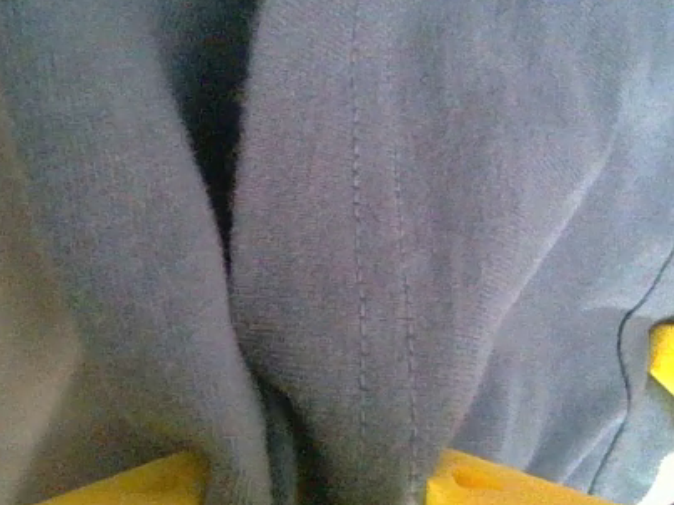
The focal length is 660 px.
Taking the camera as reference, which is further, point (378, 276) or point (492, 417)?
point (492, 417)

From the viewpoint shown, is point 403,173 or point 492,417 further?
point 492,417

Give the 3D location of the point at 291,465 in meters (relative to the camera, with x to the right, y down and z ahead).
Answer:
(-0.006, 0.026, 0.080)

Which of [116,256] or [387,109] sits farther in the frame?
[387,109]

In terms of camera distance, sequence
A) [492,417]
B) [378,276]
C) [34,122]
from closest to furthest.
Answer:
[34,122] < [378,276] < [492,417]

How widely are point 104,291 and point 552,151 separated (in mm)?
87

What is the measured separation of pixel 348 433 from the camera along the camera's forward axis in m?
0.081

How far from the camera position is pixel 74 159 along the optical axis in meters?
0.064

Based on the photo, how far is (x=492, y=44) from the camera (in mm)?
108

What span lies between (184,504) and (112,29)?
52mm

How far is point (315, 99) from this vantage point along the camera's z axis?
0.080 metres

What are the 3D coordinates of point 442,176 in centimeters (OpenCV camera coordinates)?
(1.6, -1.1, 9.8)

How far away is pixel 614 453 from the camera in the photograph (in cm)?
21.2

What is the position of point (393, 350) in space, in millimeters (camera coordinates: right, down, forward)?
(7, 12, 83)

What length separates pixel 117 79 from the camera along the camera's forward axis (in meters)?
0.066

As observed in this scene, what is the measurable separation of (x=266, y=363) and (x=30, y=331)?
0.031m

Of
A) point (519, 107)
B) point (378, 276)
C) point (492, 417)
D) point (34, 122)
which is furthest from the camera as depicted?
point (492, 417)

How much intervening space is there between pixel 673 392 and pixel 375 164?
0.569 ft

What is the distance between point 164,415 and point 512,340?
0.312 ft

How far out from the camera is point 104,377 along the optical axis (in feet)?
0.241

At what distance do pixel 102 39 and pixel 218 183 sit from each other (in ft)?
0.074

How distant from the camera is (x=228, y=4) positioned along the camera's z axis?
0.259ft

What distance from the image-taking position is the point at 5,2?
0.060m
